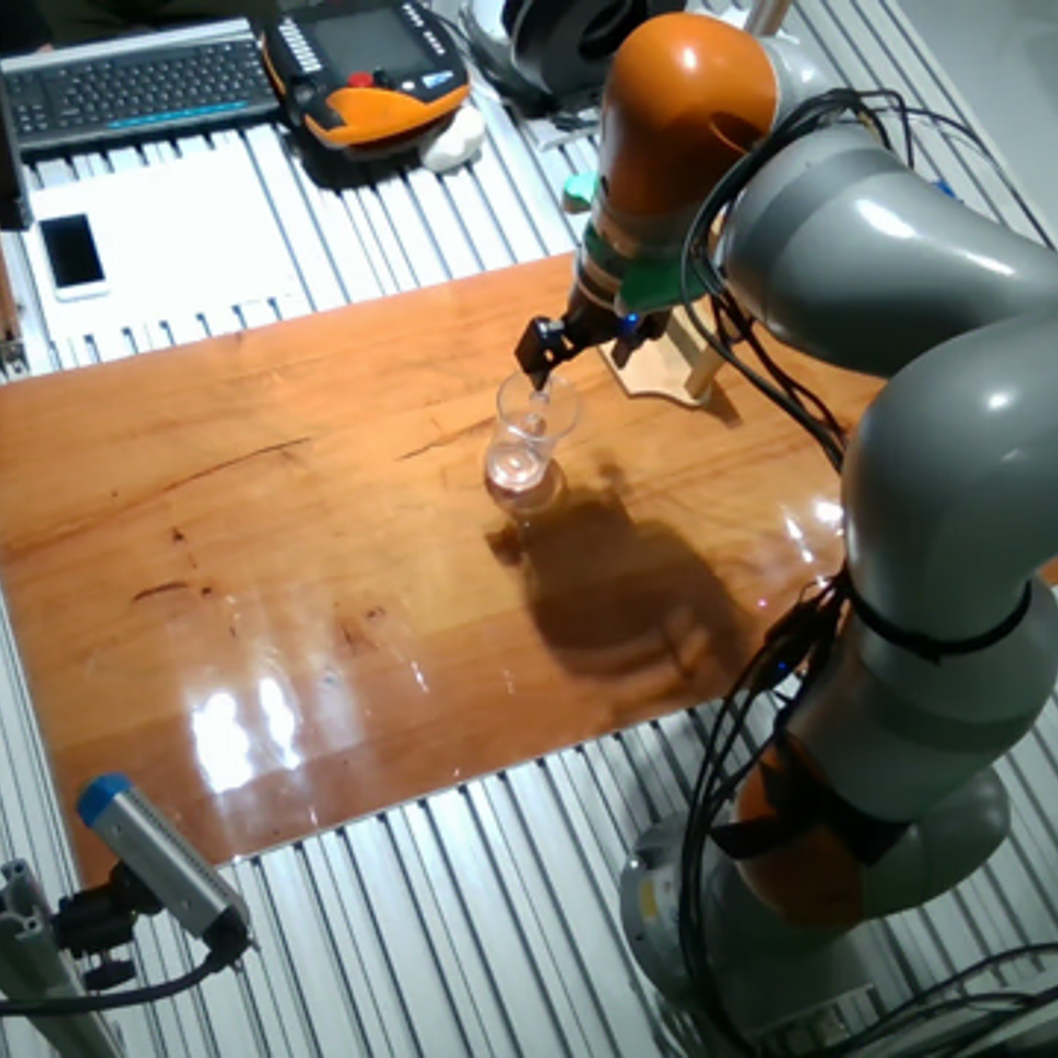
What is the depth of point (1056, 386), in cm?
70.5
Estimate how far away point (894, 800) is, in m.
0.898
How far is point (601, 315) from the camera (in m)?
1.206
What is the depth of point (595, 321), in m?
1.216
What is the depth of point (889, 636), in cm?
83.3
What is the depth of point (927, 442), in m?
0.714
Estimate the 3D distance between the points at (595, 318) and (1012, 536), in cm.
55.0
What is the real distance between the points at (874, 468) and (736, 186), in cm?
36.1
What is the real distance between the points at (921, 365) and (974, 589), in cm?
12.9
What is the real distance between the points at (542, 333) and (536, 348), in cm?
1.9
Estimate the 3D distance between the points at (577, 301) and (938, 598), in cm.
54.0
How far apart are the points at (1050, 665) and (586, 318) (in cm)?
53.0
